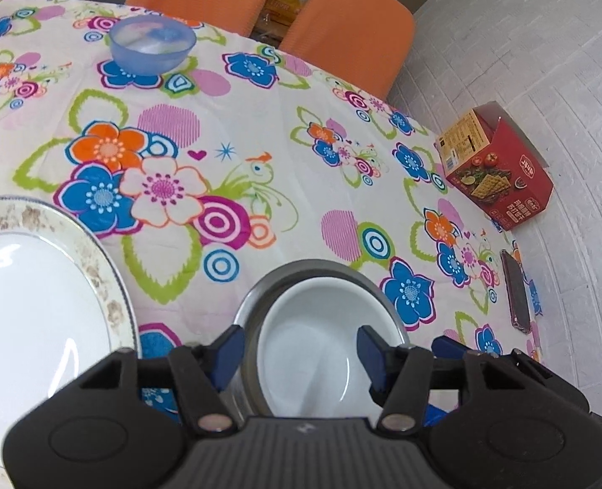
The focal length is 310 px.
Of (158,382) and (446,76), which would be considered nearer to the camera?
(158,382)

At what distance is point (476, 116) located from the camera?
483 millimetres

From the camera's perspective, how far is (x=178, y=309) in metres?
0.199

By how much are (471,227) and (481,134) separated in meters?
0.166

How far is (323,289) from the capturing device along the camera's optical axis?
0.214 metres

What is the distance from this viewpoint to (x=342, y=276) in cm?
22.7

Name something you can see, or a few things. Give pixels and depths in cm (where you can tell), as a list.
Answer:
- white bowl (311, 346): 23.6 cm
- white gold-rimmed plate (35, 313)
- blue plastic bowl (152, 46): 29.3 cm
- steel bowl (324, 269): 22.0 cm
- red cracker box (496, 174): 47.7 cm
- dark phone (516, 292): 46.7 cm

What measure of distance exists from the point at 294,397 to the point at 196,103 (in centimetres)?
29.3

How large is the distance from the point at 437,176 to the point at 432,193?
0.064 meters

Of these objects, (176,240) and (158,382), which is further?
(176,240)

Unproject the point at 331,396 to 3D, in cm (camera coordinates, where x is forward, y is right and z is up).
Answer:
(22.3, 2.3, -11.9)

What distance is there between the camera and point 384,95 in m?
0.911

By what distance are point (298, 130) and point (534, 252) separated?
0.559 metres

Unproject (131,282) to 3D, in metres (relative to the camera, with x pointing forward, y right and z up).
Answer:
(0.190, -0.116, -0.025)

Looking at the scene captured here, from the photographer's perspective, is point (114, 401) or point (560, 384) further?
point (560, 384)

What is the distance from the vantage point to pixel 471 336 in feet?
1.153

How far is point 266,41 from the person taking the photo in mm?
942

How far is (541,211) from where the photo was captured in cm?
51.1
